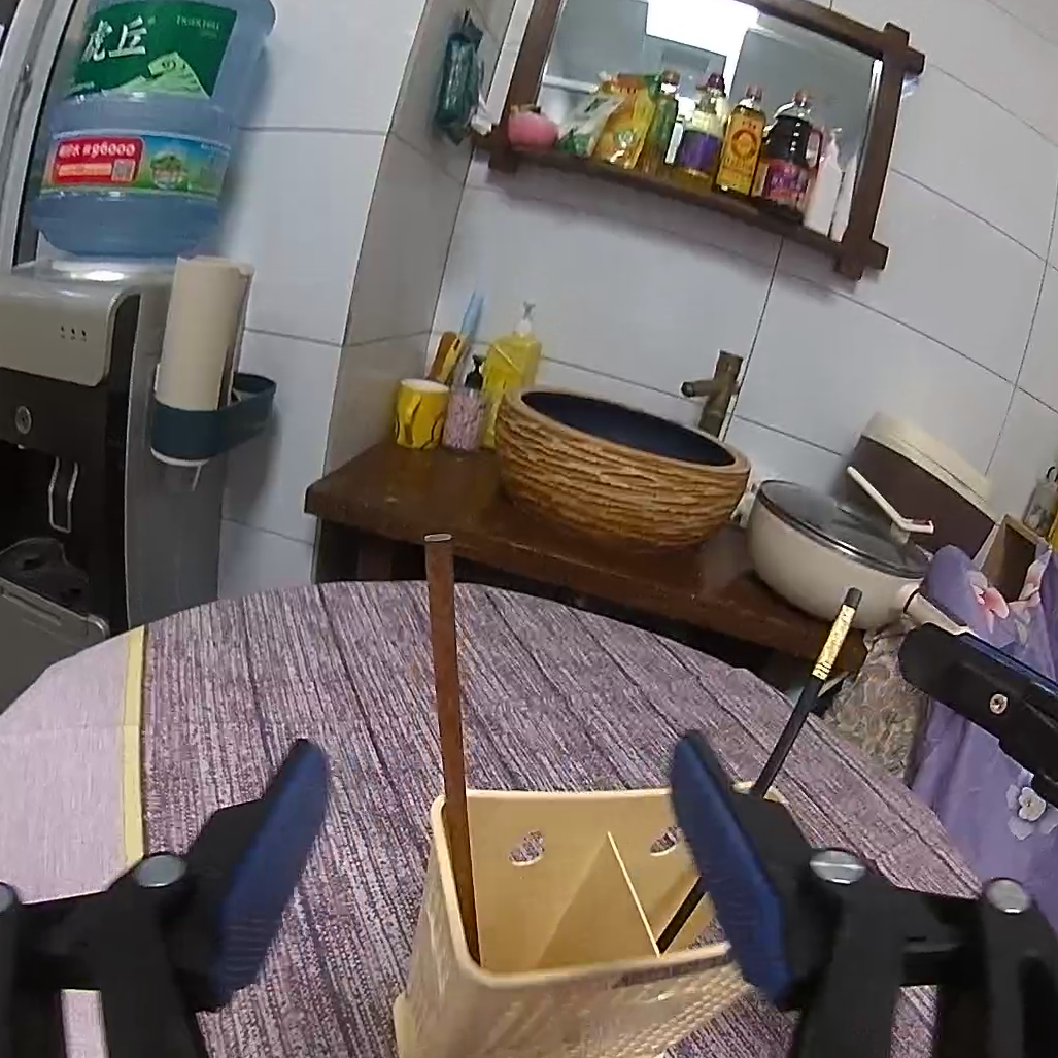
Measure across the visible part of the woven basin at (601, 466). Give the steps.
Physical span ≈ 34.2 cm
Opposite edges: (496, 431), (731, 512)
Span in the image = sqrt((731 - 496)^2 + (512 - 431)^2) = 249 px
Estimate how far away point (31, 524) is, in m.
0.726
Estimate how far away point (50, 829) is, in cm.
27.1
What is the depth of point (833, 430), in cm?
106.8
